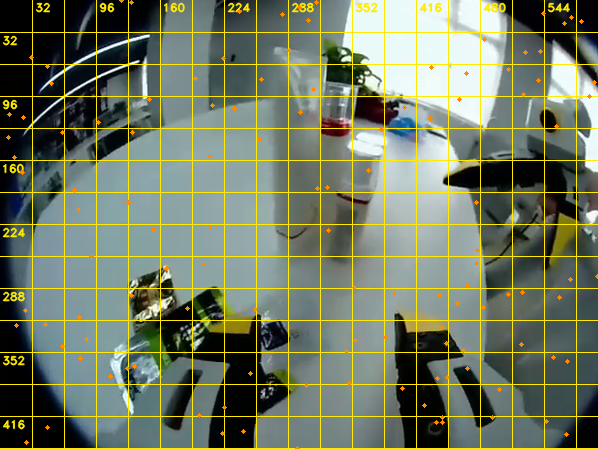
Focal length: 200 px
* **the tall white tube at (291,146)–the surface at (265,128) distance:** 0.513 metres
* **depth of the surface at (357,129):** 0.632 metres
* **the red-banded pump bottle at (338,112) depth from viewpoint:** 0.159 metres
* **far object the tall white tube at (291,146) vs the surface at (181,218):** The surface at (181,218)
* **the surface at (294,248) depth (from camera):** 0.207 metres
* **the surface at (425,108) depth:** 1.492 metres
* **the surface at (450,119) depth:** 1.397 metres
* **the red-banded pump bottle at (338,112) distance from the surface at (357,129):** 0.550 metres
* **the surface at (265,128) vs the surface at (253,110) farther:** The surface at (253,110)
